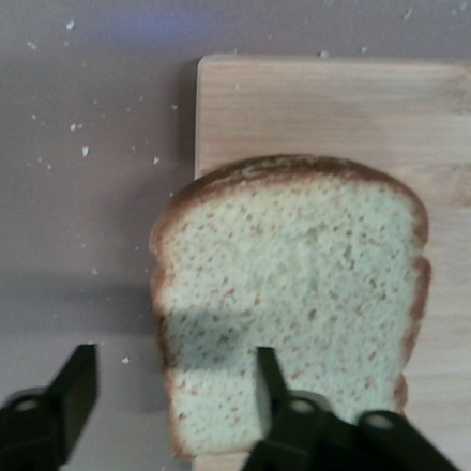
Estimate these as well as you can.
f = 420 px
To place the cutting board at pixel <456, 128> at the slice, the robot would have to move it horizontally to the left in the image.
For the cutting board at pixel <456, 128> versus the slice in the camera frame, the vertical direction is up.
